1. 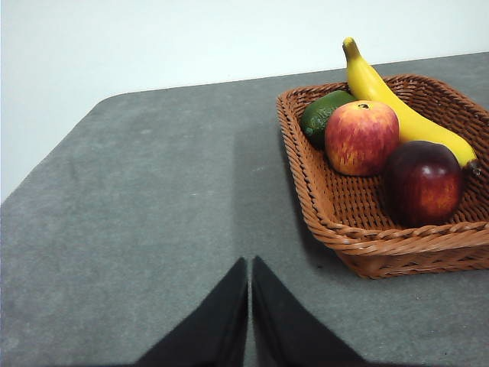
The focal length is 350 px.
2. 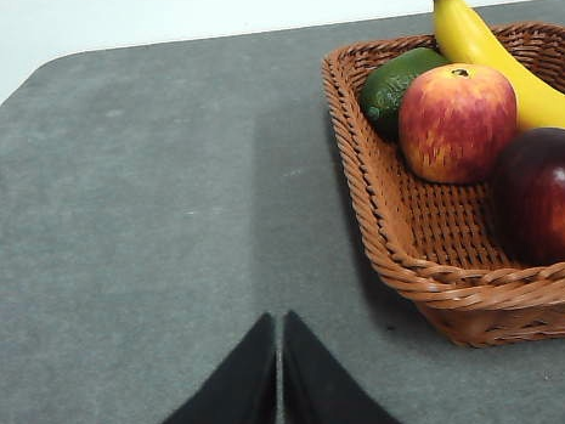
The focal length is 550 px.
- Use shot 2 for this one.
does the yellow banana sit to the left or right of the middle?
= right
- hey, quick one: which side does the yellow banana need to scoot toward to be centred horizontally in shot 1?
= left
